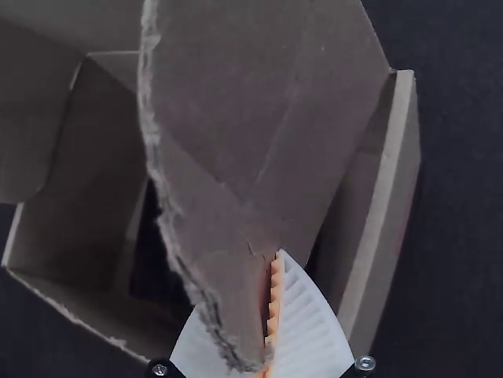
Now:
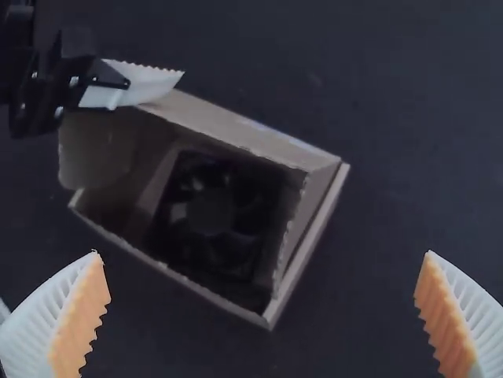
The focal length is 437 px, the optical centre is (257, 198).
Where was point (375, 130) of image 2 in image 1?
[436, 31]
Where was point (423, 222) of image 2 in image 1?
out of view
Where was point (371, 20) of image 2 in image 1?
out of view
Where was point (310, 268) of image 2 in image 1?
[407, 276]
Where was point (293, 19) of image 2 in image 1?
out of view
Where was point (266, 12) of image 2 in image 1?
out of view
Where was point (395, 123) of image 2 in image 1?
[459, 14]
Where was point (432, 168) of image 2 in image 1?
out of view
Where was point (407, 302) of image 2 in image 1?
out of view
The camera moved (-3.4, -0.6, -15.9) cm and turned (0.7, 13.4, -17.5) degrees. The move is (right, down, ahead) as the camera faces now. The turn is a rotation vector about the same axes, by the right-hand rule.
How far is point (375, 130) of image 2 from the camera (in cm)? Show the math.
Same point in image 1: (436, 31)
Lens distortion: too large to triangulate
Depth ≈ 42.8 cm
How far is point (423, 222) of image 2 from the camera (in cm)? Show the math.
Same point in image 1: out of view, so can't triangulate
Depth ≈ 38.6 cm
